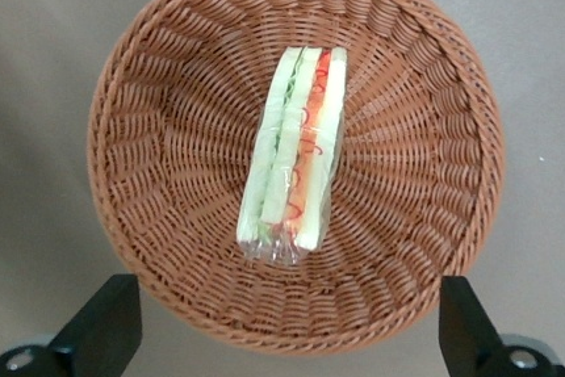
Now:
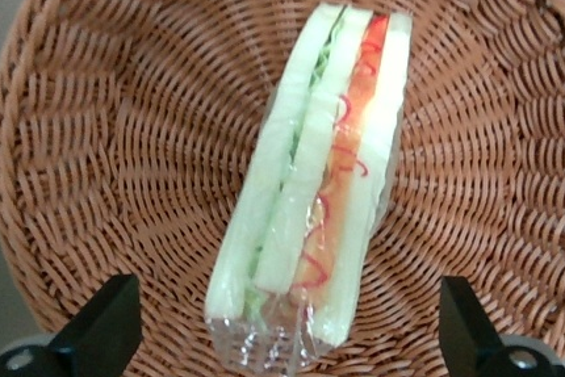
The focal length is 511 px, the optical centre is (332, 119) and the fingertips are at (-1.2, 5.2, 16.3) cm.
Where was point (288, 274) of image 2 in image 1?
[279, 213]
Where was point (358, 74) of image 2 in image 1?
[313, 92]
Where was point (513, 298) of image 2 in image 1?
[443, 225]
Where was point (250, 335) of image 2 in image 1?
[263, 249]
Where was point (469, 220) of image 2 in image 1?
[409, 177]
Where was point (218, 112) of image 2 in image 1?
[231, 127]
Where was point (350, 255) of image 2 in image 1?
[314, 199]
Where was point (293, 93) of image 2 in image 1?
[274, 110]
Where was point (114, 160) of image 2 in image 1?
[167, 168]
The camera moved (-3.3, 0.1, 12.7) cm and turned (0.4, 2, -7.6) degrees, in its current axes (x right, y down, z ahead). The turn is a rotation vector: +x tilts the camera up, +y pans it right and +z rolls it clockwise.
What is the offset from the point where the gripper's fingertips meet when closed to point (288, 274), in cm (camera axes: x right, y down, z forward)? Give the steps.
Same point in image 1: (279, 213)
Lens distortion: small
Without the rotation = (279, 213) rotated by (-0.4, -2, 7.6) degrees = (249, 208)
Disparity in y = 208 - 274 = -66 px
Pixels from centre = 208 - 119 = 89 px
Depth = (focal length × move down - pixels from centre × move ahead) / disparity = (511 × 0.1 - 89 × 12.7) / (-66) = (51.1 - 1130.3) / (-66) = -1079.2 / (-66) = 16.4 cm
Right of the camera = (x - centre x) × depth / focal length = (288 - 332) × 16.4 / 511 = -1.4 cm
Down from the camera = (y - centre y) × depth / focal length = (274 - 119) × 16.4 / 511 = 5.0 cm
From the fingertips = (right, down, depth) - fingertips = (-1.4, 5.0, 16.4) - (-1.2, 5.2, 16.3) = (-0.2, -0.2, 0.1) cm
Would the fingertips close on that exact spot? yes
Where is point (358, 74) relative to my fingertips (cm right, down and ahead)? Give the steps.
Same point in image 1: (313, 92)
Lens distortion: small
Without the rotation = (313, 92) rotated by (-0.4, -2, 7.6) degrees = (299, 92)
Disparity in x = 299 - 358 = -59 px
Pixels from centre = 299 - 332 = -33 px
Depth = (focal length × move right - pixels from centre × move ahead) / disparity = (511 × (-3.3) - (-33) × 12.7) / (-59) = (-1686.3 - (-419.1)) / (-59) = -1267.2 / (-59) = 21.5 cm
Right of the camera = (x - centre x) × depth / focal length = (358 - 332) × 21.5 / 511 = 1.1 cm
Down from the camera = (y - centre y) × depth / focal length = (74 - 119) × 21.5 / 511 = -1.9 cm
From the fingertips = (right, down, depth) - fingertips = (1.1, -1.9, 21.5) - (-1.2, 5.2, 16.3) = (2.3, -7.1, 5.2) cm
Would the fingertips close on that exact spot? no
